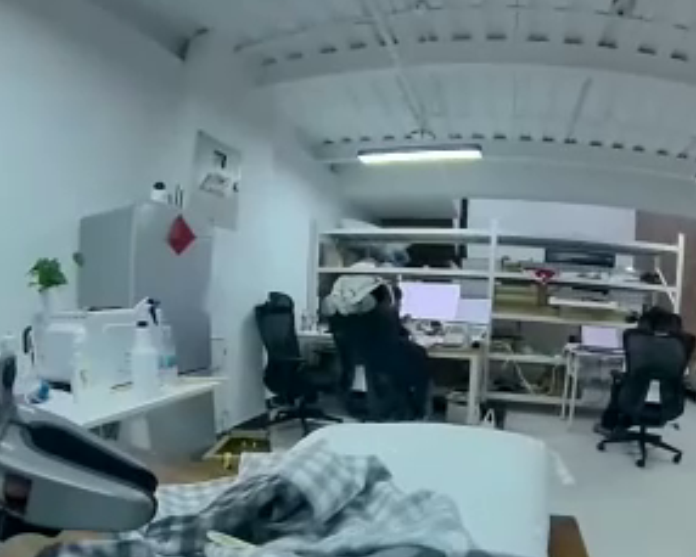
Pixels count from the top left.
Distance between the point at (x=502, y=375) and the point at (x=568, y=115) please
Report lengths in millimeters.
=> 2611
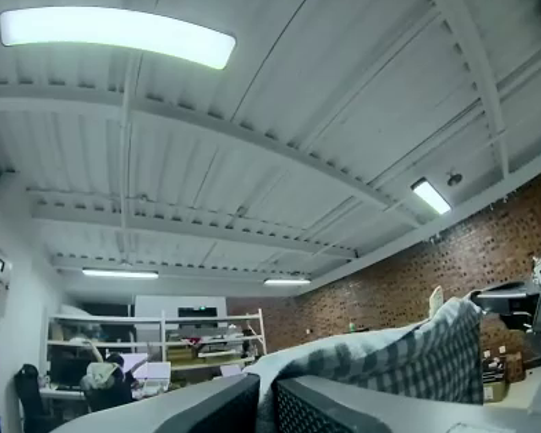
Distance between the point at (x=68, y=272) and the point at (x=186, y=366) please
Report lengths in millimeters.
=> 2848
